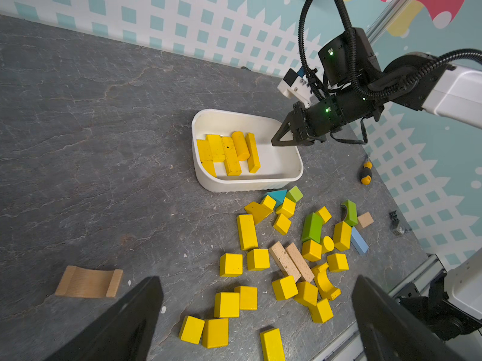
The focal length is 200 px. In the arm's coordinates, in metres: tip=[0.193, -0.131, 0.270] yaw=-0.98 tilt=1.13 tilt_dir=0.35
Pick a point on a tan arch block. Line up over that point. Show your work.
Tan arch block: pixel (88, 282)
Going straight down, the gripper lands at: (173, 311)
Gap right in the image ≈ -0.111 m
Gap up in the image ≈ 0.029 m
Image right, in the arm's axes = (cos(yaw), sin(yaw)) = (cos(-0.98), sin(-0.98)) = (0.557, -0.830)
Image up, in the arm's axes = (-sin(yaw), cos(yaw)) = (0.830, 0.557)
Move = gap right · image right + gap up · image up = -0.111 · (0.557, -0.830) + 0.029 · (0.830, 0.557) = (-0.038, 0.108) m
Target = tip + move = (0.193, -0.131) + (-0.038, 0.108) = (0.155, -0.023) m
Length of the move = √((-0.038)² + 0.108²) = 0.114 m
Lined up before moving (within 0.02 m)? 0.114 ≥ 0.02, so no
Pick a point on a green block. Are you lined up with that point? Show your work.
Green block: pixel (311, 226)
Going straight down, the gripper lands at: (173, 311)
Gap right in the image ≈ 0.254 m
Gap up in the image ≈ 0.151 m
Image right, in the arm's axes = (cos(yaw), sin(yaw)) = (cos(-0.98), sin(-0.98)) = (0.557, -0.830)
Image up, in the arm's axes = (-sin(yaw), cos(yaw)) = (0.830, 0.557)
Move = gap right · image right + gap up · image up = 0.254 · (0.557, -0.830) + 0.151 · (0.830, 0.557) = (0.267, -0.127) m
Target = tip + move = (0.193, -0.131) + (0.267, -0.127) = (0.460, -0.258) m
Length of the move = √(0.267² + (-0.127)²) = 0.296 m
Lined up (within 0.02 m)? 0.296 ≥ 0.02, so no
